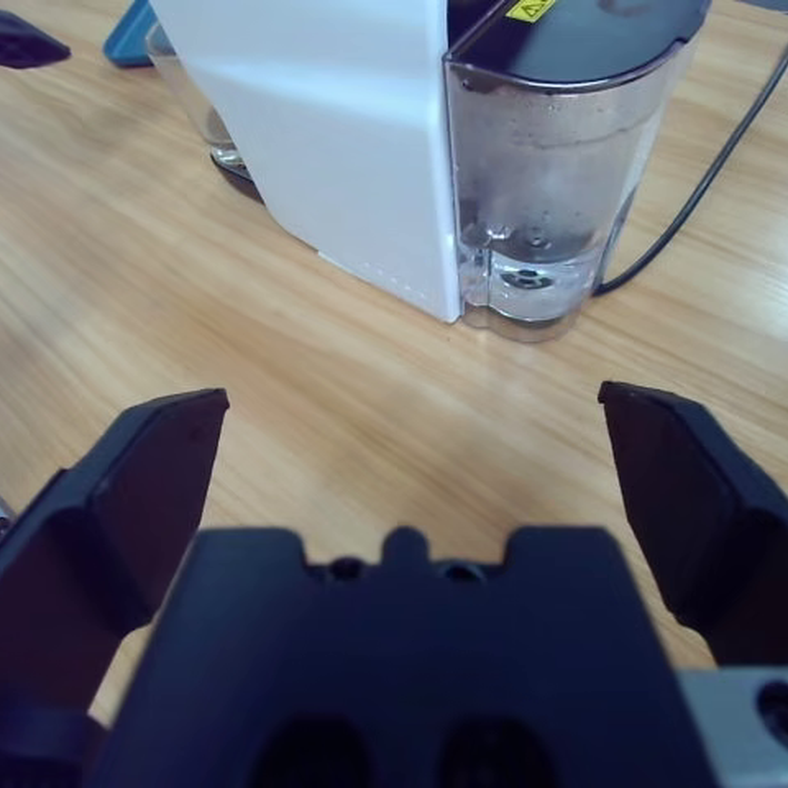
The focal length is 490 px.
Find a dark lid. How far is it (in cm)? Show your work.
Position in the image: (552, 41)
Edges: (460, 42), (673, 42)
Size in pixels = 673 − 460 = 213 px
Physical size ≈ 7.4 cm
Depth = focal length × physical size ÷ size in pixels = 490 × 7.4 ÷ 213 = 17.0 cm
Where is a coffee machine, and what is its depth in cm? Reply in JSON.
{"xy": [453, 148], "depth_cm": 20.9}
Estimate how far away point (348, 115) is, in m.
0.225
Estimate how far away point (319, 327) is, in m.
0.341
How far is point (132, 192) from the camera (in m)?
0.428
